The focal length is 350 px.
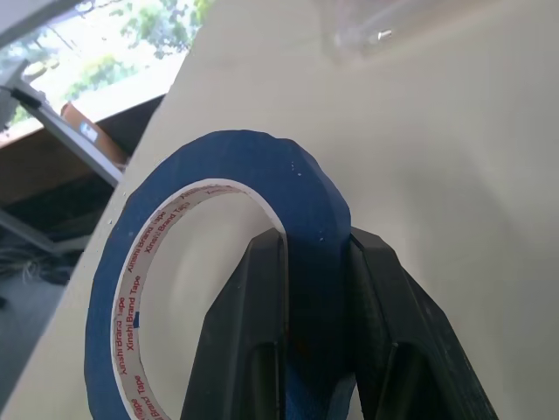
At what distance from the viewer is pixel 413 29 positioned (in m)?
0.213

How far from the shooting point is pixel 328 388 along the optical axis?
0.071 m

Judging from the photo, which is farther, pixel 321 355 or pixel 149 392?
pixel 149 392

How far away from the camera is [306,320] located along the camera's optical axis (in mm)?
76

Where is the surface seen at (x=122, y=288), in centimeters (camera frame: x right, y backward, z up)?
(-5.9, -12.8, -2.9)

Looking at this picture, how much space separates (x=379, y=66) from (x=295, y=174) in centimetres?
16.0

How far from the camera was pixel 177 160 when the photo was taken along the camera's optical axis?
0.407 ft

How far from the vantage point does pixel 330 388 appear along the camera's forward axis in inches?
2.78

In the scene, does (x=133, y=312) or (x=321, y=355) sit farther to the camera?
(x=133, y=312)

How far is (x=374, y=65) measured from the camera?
219 millimetres

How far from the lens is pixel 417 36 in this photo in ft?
0.690

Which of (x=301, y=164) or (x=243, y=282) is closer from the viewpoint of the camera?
(x=243, y=282)

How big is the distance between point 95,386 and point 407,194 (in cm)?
14.5

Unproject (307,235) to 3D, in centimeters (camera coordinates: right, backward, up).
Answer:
(0.7, -8.5, -0.6)

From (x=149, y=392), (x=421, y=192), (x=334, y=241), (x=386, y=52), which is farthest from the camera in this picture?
(x=386, y=52)

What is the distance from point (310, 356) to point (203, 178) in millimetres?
66

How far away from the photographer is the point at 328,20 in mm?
270

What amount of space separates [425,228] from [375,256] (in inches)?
3.08

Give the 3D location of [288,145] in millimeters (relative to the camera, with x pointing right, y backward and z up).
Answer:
(2, -96, 18)

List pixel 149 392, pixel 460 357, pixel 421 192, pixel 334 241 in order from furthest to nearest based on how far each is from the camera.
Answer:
pixel 421 192
pixel 149 392
pixel 334 241
pixel 460 357

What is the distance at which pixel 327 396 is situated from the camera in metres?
0.070

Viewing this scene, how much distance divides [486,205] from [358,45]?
0.153 m

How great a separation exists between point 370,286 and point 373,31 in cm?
22.2
